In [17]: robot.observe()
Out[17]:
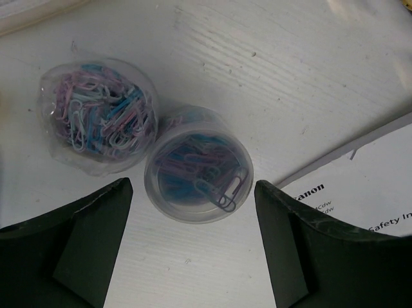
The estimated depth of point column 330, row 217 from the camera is 89 millimeters.
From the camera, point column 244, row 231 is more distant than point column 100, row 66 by 90 millimeters.
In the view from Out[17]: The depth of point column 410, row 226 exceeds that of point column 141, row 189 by 34 millimeters.
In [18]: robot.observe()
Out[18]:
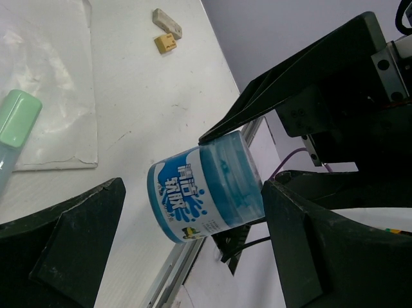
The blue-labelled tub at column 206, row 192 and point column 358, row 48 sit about 118 millimeters from each other.
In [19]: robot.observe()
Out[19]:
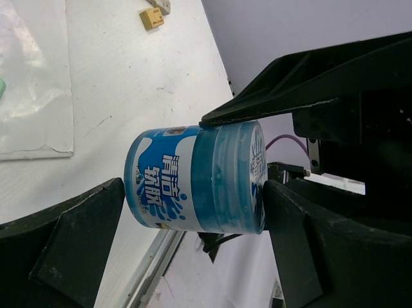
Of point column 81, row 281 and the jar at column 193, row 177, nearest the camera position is point column 81, row 281.
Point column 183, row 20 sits 419 millimeters from the camera.
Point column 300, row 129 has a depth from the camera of 186 millimeters.
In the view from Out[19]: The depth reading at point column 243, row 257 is 577 millimeters.
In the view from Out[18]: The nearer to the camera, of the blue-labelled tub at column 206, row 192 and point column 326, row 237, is point column 326, row 237.
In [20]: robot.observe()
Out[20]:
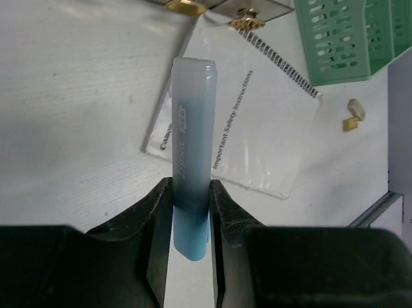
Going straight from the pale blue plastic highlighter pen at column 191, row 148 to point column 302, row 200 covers 377 millimeters.
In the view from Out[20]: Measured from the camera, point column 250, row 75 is 323 millimeters away.
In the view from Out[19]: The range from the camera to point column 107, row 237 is 127 millimeters.
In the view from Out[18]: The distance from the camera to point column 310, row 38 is 530 millimeters.
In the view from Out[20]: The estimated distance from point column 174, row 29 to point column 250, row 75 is 110 millimeters.
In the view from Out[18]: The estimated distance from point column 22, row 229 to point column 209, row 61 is 470 millimeters.
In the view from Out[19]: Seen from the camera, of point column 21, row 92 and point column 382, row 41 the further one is point column 21, row 92.
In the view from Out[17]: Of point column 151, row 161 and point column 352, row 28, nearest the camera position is point column 151, row 161.
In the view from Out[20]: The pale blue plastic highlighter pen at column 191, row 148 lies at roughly 123 millimeters from the camera.
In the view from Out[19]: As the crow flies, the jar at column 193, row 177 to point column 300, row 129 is 102 millimeters.
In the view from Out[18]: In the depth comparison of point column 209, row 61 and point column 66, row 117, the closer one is point column 66, row 117.
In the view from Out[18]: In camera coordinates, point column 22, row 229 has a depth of 73 millimeters.
